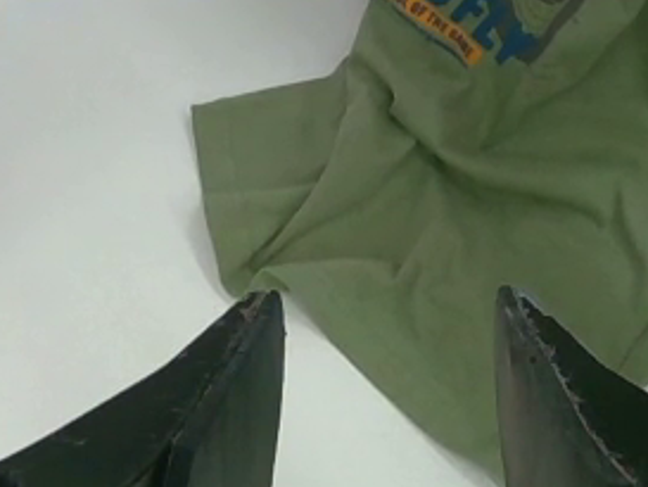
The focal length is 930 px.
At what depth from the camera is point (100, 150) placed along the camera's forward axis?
57.5cm

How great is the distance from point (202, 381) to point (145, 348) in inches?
16.27

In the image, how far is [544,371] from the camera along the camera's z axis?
0.105 m

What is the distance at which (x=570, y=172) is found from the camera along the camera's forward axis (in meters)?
0.522

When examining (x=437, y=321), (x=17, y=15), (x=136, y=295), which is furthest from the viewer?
(x=17, y=15)

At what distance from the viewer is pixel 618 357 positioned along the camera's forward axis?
1.626 ft

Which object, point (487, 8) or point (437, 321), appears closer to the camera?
point (437, 321)

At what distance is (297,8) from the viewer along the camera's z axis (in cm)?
63.8

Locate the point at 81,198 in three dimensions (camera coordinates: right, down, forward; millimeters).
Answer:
(-143, -27, 558)

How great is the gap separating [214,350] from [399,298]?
0.385 meters

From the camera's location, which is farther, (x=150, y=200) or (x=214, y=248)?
(x=150, y=200)

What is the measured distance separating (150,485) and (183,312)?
446mm

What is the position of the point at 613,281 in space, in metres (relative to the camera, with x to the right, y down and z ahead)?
(0.161, 0.021, 0.507)

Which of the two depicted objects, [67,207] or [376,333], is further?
[67,207]

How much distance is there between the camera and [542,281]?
508mm

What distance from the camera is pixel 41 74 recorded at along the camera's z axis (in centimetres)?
60.6

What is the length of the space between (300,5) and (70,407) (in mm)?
311

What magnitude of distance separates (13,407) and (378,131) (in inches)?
9.63

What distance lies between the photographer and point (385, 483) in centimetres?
46.9

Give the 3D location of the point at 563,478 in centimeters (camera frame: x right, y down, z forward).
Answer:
(2.3, 2.2, 8.8)

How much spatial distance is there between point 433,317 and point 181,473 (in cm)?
41.6

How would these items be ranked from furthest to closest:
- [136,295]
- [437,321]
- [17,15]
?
[17,15], [136,295], [437,321]

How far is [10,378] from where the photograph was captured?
500 mm
